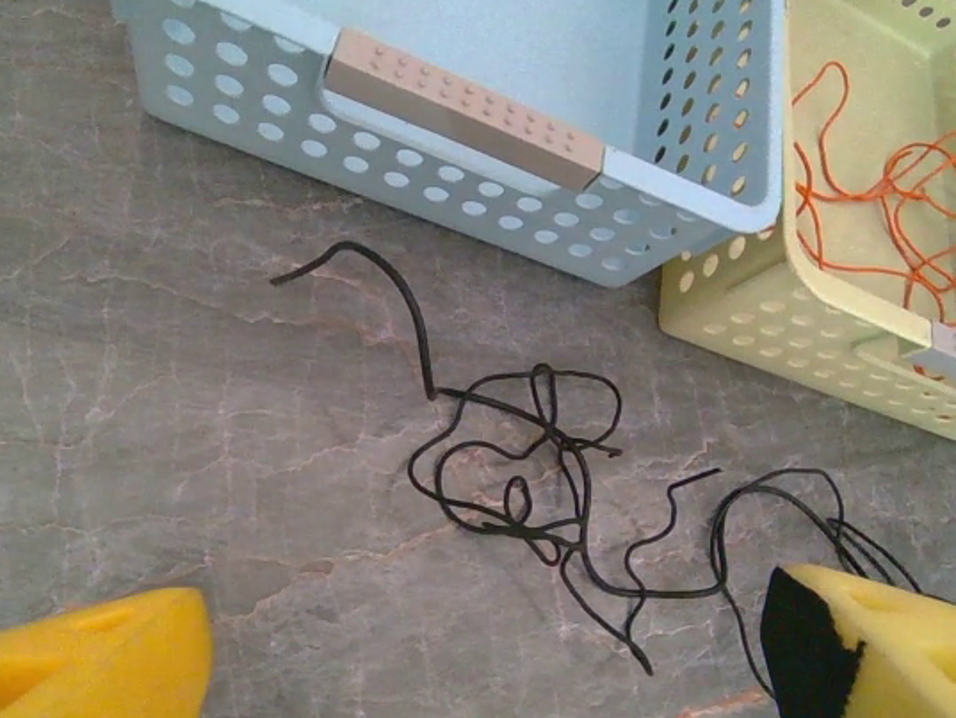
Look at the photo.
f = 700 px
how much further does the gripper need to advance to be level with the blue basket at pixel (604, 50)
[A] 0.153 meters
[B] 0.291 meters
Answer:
B
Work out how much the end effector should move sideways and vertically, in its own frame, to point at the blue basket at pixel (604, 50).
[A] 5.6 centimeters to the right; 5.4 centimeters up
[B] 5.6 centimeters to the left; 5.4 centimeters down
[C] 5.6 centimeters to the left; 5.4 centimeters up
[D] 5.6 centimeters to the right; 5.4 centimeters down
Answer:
A
